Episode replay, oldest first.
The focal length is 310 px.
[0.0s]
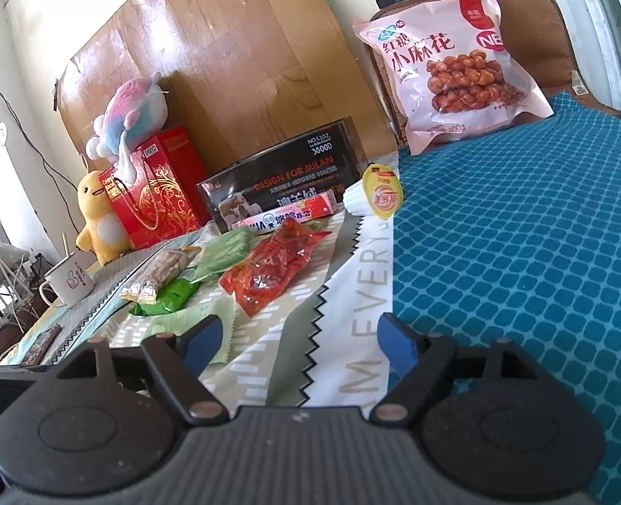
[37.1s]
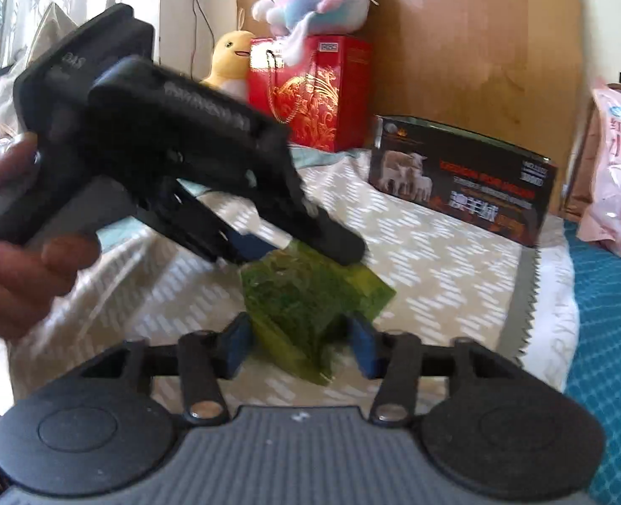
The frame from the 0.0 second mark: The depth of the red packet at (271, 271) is 24 centimetres.
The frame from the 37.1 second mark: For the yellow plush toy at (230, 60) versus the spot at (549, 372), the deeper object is the yellow plush toy at (230, 60).
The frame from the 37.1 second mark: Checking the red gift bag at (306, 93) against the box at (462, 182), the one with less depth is the box.
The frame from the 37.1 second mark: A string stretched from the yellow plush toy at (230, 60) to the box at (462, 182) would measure 48 centimetres.
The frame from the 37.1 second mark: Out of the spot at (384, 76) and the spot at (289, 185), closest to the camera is the spot at (289, 185).
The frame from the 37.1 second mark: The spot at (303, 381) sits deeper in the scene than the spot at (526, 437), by 10 centimetres.
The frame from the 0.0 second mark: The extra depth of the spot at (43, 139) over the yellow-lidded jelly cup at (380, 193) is 40 centimetres.
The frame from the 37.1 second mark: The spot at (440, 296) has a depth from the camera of 19 centimetres.
